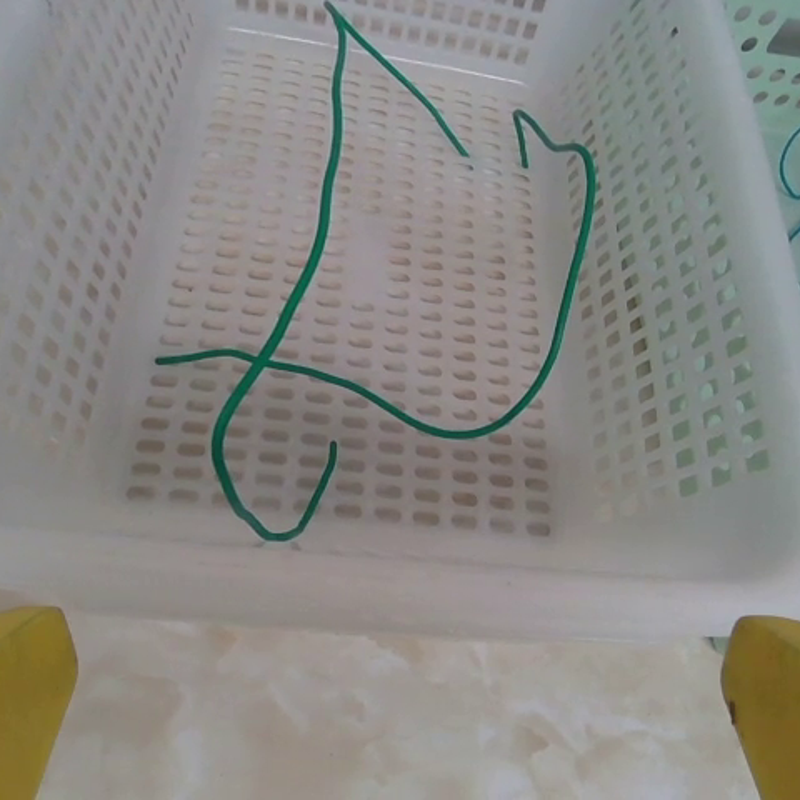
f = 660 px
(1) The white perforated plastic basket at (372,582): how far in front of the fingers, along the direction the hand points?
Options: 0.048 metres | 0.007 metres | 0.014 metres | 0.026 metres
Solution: 0.048 metres
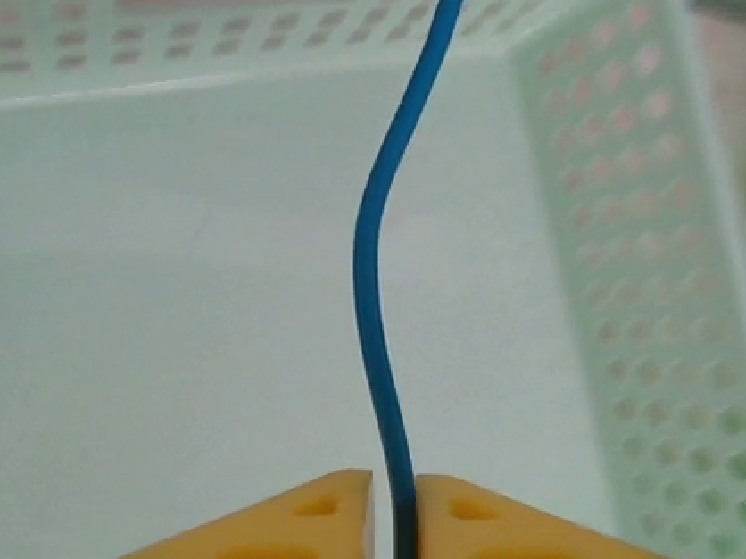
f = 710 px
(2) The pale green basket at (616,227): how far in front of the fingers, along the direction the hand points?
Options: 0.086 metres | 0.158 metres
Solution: 0.158 metres
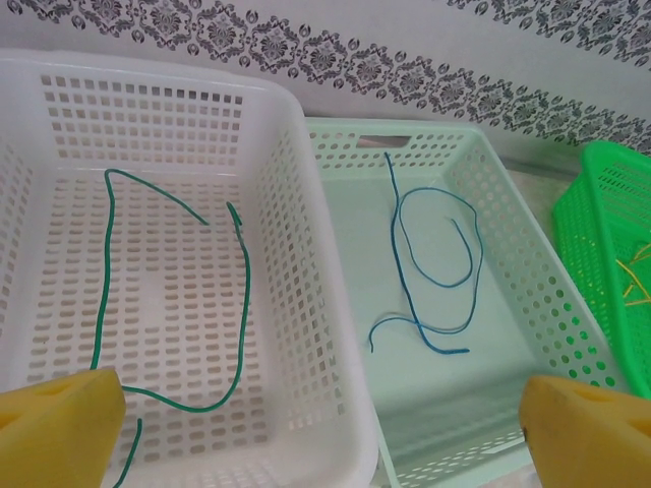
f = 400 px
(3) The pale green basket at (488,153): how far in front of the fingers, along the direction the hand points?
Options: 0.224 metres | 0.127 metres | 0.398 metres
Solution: 0.398 metres
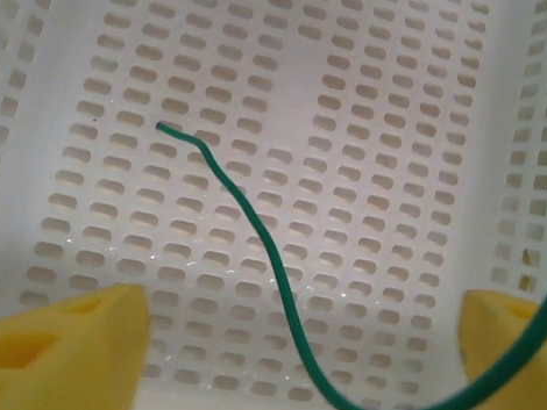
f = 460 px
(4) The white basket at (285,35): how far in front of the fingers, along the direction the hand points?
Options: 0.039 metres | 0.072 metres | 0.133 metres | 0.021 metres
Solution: 0.133 metres
